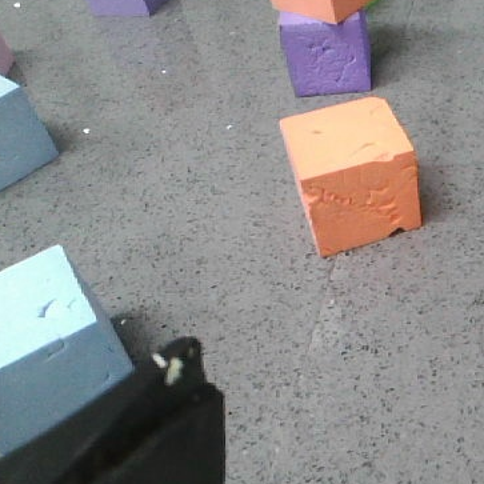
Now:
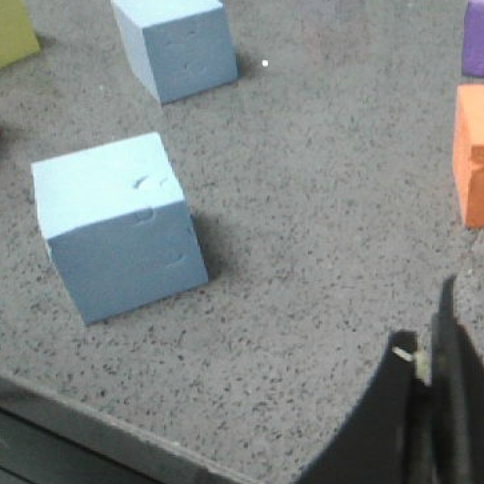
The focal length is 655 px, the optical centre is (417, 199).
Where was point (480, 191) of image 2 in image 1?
[324, 220]
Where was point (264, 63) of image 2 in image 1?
[86, 131]
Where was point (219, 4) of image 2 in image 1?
[15, 85]
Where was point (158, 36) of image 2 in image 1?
out of view
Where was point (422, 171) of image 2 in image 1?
[269, 208]
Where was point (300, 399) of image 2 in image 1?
out of view
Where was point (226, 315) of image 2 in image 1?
hidden
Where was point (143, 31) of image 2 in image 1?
out of view
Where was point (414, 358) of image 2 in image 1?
on the gripper
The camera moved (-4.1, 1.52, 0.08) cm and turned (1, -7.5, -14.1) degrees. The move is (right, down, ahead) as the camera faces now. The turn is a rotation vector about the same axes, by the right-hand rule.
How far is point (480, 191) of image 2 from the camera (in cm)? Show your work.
Same point in image 1: (324, 220)
Lens distortion: small
Without the rotation = (324, 220) rotated by (-1, 7.5, 14.1) degrees = (406, 218)
Disparity in x = 406 − 480 = -74 px
Pixels from centre = 406 − 417 = -11 px
Depth = (focal length × move right − pixels from centre × move ahead) / disparity = (655 × (-4.1) − (-11) × 0.08) / (-74) = (-2685.5 − (-0.88)) / (-74) = -2684.62 / (-74) = 36.3 cm
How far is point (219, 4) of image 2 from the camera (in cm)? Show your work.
Same point in image 1: (15, 85)
Lens distortion: too large to triangulate
Estimated depth ≈ 46.4 cm
